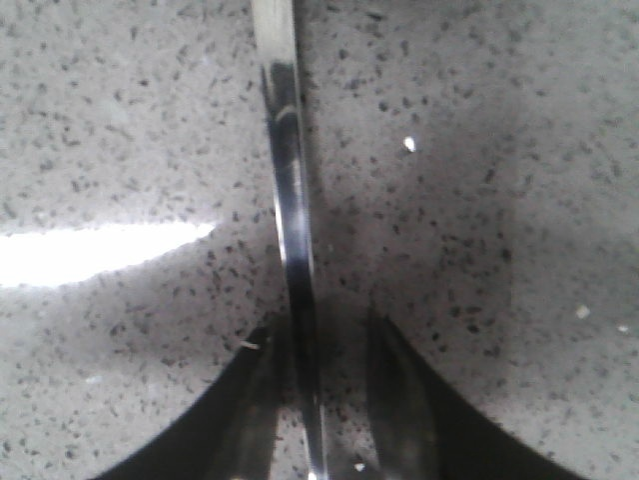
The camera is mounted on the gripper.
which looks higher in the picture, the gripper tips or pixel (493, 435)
The gripper tips
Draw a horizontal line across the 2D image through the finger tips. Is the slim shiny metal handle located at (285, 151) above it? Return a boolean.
True
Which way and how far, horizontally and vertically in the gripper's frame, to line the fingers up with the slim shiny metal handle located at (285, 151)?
Left by 1.0 centimetres / up by 4.8 centimetres
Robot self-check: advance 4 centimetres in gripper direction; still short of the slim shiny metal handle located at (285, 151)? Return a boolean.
False
